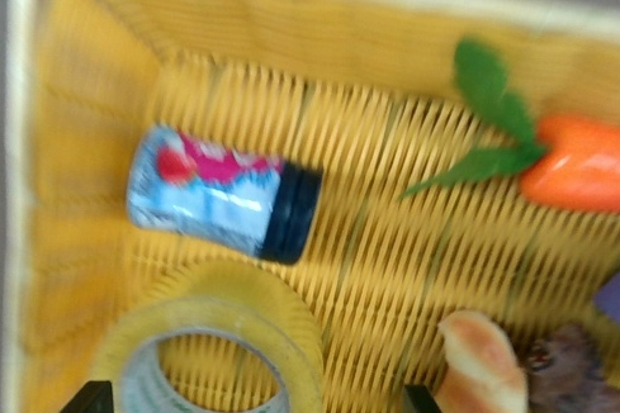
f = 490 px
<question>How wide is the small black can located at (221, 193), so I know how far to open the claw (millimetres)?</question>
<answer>40</answer>
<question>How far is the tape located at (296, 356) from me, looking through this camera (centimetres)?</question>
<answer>21.8</answer>
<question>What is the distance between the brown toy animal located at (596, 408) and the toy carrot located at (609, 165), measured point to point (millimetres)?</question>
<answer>120</answer>
